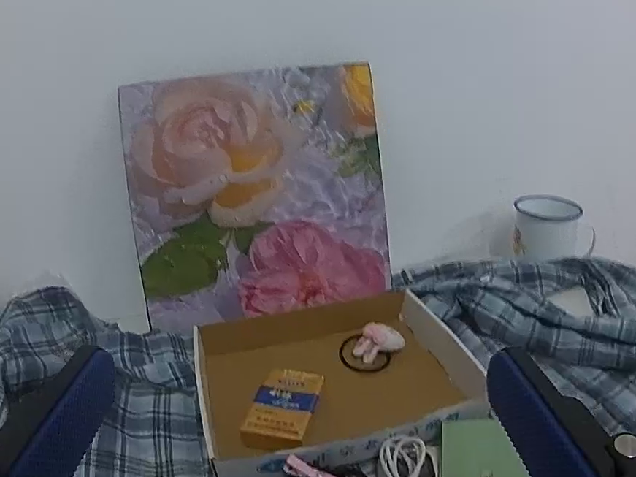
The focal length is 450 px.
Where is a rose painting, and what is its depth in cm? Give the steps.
Pixel: (255, 185)
Edge pixels: (131, 210), (381, 184)
Size in the image = √((381 - 131)² + (210 - 184)²) = 251 px
Real size ≈ 29.8 cm
Distance from the camera = focal length · real size / size in the image = 450 · 29.8 / 251 = 53.4 cm
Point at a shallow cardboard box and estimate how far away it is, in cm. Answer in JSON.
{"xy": [434, 383], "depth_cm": 40.7}
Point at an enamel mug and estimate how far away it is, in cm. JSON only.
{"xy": [548, 221], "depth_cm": 55.2}
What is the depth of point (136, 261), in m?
0.54
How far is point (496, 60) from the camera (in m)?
0.60
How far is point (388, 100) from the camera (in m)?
0.57
